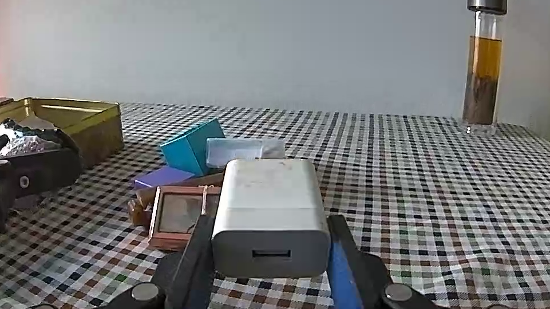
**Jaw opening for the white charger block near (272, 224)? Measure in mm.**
34 millimetres.

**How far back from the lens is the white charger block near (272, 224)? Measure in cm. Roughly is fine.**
10 centimetres.

